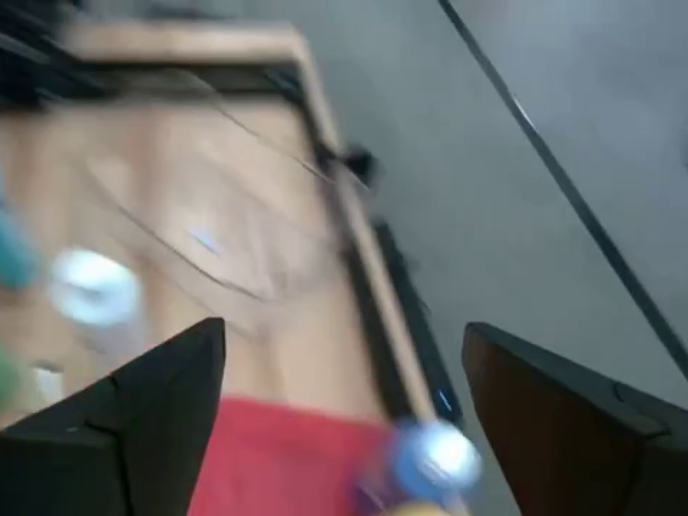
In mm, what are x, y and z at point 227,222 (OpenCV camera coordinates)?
(-134, -40, 523)

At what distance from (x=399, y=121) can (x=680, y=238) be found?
1265mm

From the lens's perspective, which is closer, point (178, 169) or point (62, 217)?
point (62, 217)

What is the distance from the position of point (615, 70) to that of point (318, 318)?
286.9 centimetres

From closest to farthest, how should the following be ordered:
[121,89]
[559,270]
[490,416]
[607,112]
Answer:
[490,416], [121,89], [559,270], [607,112]

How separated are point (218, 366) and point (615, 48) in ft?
11.059

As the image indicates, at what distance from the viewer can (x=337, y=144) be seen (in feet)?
2.001

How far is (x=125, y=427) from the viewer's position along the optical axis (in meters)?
0.058

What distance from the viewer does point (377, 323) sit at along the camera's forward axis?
0.479 meters

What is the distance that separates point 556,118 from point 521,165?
0.453 m

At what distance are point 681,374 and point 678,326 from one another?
0.203 m

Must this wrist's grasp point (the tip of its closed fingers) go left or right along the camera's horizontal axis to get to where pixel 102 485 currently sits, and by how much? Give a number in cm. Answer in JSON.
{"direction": "left", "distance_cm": 3.0}

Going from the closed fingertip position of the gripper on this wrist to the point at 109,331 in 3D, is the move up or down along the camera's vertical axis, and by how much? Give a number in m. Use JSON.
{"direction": "down", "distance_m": 0.031}

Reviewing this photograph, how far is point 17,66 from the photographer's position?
52.7cm

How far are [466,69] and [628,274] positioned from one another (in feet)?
4.008

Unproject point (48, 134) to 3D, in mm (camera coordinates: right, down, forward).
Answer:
(-358, -150, 534)

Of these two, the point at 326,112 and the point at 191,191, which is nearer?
the point at 191,191

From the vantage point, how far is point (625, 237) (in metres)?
1.977

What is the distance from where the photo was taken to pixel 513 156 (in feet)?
6.838

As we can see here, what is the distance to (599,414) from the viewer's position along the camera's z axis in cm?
6.7

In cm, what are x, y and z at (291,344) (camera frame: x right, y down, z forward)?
(-5.3, 8.6, 45.9)

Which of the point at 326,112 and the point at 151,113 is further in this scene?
the point at 326,112

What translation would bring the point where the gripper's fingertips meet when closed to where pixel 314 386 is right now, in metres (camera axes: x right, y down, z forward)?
(-0.030, 0.103, 0.332)

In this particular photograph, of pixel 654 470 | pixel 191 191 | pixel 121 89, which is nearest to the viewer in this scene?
pixel 654 470

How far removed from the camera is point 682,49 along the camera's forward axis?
2.967 metres

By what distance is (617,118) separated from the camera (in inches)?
95.85

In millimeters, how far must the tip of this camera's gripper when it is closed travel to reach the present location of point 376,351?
363
